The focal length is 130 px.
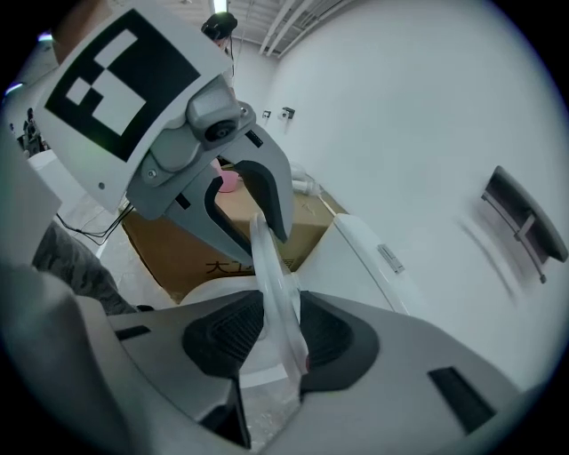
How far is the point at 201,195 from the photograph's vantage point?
0.272 feet

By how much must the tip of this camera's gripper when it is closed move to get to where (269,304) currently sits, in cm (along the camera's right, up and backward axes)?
(-0.3, -0.8, 1.2)

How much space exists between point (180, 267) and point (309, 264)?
46.2cm

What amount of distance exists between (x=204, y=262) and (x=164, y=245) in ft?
0.452

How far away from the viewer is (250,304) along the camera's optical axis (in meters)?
0.080

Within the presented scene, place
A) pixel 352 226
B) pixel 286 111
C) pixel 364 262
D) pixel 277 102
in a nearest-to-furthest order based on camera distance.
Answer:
pixel 364 262 < pixel 352 226 < pixel 286 111 < pixel 277 102

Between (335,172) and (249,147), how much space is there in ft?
2.395

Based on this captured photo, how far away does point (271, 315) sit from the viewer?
3.50 inches

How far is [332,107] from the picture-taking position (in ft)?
2.337

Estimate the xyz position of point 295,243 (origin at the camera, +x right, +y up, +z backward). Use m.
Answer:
(0.044, -0.068, -0.479)

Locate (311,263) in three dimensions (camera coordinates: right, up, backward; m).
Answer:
(0.099, -0.135, -0.457)

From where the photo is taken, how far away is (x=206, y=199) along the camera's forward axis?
0.088 m

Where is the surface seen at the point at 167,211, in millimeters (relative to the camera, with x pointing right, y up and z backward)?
(-78, 9, -74)

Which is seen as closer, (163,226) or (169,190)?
(169,190)

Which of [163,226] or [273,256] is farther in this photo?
[163,226]

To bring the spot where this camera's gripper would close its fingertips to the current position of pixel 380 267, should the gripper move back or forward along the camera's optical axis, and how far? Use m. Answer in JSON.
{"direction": "forward", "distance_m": 0.143}

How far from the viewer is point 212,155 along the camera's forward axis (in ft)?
0.246

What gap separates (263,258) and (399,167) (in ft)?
1.946

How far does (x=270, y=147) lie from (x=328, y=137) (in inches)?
34.69

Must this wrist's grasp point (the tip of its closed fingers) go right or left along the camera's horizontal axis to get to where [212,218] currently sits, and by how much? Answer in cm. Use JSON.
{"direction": "left", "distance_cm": 4.6}

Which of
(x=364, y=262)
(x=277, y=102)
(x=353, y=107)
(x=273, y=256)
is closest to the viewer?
(x=273, y=256)

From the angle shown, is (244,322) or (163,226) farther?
(163,226)

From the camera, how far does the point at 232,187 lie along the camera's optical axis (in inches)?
17.11

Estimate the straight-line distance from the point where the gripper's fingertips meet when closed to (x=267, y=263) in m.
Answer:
0.023

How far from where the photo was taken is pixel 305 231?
0.451m

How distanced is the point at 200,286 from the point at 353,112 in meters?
1.071

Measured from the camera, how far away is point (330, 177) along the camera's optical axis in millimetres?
740
